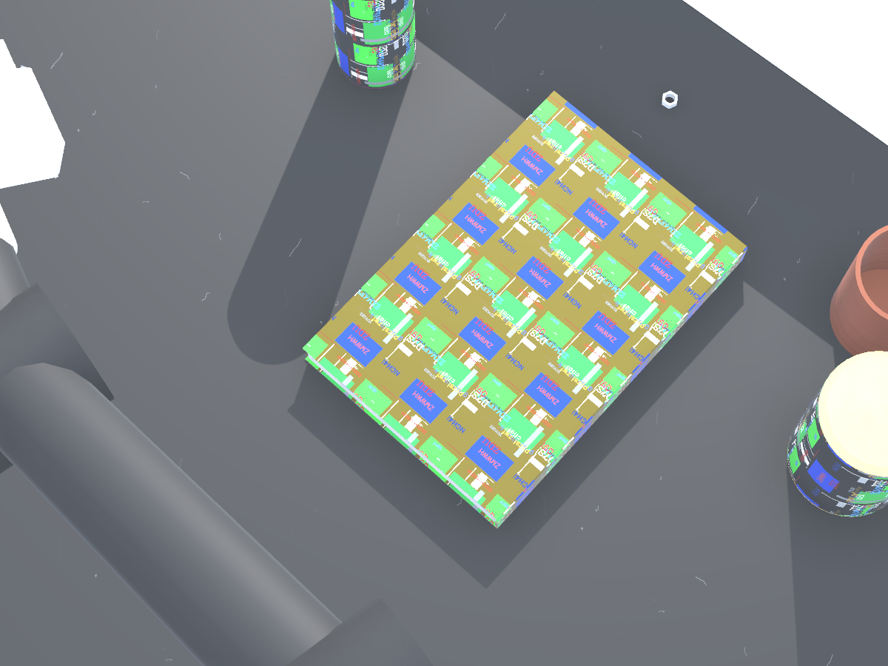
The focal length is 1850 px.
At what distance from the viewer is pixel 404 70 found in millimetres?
1216

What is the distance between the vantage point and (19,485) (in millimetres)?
1143

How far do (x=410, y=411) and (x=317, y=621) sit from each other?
1.328ft

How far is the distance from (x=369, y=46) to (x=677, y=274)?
24.2 cm

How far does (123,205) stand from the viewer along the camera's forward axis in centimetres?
120.2

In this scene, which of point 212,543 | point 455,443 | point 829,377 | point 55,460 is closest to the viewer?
point 212,543

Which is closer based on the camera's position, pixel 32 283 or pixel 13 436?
pixel 13 436

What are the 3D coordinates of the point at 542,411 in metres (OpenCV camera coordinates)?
(0.060, 0.048, 1.134)

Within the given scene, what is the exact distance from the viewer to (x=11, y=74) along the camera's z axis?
985 millimetres

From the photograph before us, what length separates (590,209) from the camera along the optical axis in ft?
3.86

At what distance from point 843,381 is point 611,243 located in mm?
190

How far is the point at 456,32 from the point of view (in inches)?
48.88

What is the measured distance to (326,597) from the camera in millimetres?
1121

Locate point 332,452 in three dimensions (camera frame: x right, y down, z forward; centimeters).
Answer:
(-6.9, 7.4, 115.0)

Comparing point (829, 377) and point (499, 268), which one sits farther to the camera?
point (499, 268)

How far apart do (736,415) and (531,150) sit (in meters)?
0.21

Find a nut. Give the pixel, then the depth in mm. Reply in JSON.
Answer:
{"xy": [671, 95], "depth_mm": 1224}

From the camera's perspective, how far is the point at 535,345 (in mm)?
1148
